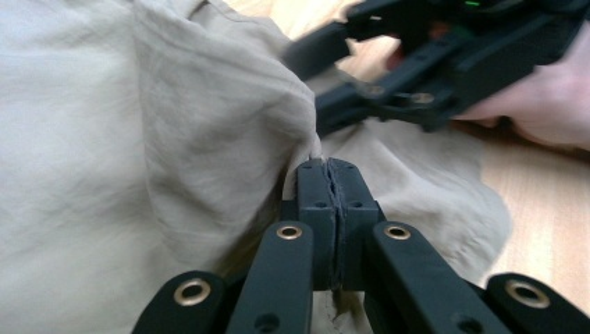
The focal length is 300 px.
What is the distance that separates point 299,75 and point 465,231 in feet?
0.42

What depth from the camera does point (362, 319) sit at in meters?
0.10

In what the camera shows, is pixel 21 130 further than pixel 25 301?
Yes

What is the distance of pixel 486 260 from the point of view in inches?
5.79

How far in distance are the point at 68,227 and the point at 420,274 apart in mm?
126

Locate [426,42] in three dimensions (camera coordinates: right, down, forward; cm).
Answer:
(7.4, -7.1, 17.0)

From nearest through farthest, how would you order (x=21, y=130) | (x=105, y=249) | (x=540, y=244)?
(x=105, y=249), (x=21, y=130), (x=540, y=244)

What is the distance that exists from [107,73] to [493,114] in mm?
219

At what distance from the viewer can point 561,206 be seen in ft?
0.60

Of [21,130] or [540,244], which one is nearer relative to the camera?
[21,130]

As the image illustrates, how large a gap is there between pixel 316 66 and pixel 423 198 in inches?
3.96

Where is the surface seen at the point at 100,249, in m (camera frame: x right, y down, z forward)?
(-0.074, 0.032, 0.115)

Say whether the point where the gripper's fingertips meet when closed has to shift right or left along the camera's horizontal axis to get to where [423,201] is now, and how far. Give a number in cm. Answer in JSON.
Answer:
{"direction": "right", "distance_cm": 5.8}

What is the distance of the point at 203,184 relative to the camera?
0.12 meters

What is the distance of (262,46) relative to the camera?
0.651 feet

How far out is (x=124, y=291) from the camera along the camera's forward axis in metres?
0.11

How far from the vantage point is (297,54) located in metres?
0.18

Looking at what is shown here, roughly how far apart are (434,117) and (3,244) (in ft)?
0.56

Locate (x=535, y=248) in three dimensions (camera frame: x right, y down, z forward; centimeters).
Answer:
(13.1, 4.4, 16.4)

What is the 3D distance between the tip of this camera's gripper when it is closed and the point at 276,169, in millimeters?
24

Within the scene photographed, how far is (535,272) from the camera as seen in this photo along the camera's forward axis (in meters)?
0.16

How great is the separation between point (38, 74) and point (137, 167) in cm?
8.6

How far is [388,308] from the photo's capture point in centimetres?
6.9

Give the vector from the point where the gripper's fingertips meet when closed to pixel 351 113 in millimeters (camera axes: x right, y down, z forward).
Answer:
(17, -33, 32)

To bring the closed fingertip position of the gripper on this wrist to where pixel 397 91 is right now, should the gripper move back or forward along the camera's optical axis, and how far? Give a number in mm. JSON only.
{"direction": "forward", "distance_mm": 21}

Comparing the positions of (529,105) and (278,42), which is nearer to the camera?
(529,105)

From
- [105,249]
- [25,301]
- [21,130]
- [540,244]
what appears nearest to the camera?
[25,301]
